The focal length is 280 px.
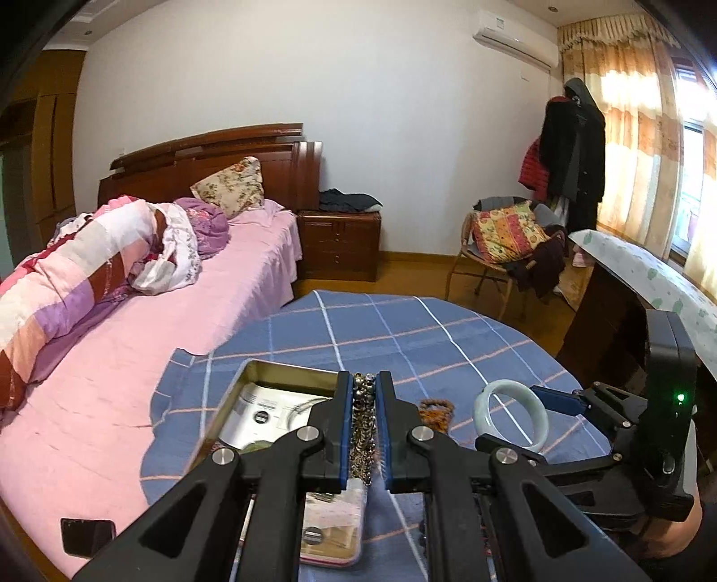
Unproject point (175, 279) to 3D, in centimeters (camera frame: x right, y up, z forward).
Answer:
(-63.0, 10.2, 77.9)

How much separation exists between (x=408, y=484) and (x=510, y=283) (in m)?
1.386

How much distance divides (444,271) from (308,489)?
2.222 metres

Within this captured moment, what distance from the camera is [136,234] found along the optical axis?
0.679 metres

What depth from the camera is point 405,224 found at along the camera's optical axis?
2.104 m

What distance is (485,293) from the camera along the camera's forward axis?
6.084 ft

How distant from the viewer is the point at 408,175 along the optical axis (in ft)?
6.222

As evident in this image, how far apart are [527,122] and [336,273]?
82.58 inches

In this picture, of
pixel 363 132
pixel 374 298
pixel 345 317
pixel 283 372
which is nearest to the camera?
pixel 283 372

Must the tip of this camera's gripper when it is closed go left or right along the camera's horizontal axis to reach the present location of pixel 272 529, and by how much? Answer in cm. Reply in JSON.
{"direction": "left", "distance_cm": 1.8}

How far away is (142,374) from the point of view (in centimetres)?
46.2

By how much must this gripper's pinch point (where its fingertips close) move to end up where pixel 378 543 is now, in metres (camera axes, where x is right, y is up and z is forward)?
(0.015, -0.169, 0.045)

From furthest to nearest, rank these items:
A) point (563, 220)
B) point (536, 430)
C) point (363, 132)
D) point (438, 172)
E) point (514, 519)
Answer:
point (438, 172)
point (363, 132)
point (563, 220)
point (536, 430)
point (514, 519)

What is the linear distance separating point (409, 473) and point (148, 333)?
0.778 meters

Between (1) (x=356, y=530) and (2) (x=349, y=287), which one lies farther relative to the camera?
(2) (x=349, y=287)

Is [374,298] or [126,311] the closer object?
[374,298]

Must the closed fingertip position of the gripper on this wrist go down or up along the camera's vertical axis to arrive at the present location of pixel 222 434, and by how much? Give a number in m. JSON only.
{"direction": "down", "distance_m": 0.096}

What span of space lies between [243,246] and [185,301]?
0.488 meters

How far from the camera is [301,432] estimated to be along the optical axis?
0.075 meters

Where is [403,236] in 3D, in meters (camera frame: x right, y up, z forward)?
(0.338, 0.587, 2.154)

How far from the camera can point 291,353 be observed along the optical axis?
14.64 inches

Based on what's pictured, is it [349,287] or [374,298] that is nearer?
[374,298]

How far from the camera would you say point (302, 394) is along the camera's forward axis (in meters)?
0.314

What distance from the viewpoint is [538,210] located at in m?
1.323

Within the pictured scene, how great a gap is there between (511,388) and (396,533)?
0.164 meters

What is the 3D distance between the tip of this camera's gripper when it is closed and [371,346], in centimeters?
27.2

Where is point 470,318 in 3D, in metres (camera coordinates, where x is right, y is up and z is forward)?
(0.197, -0.016, 0.473)
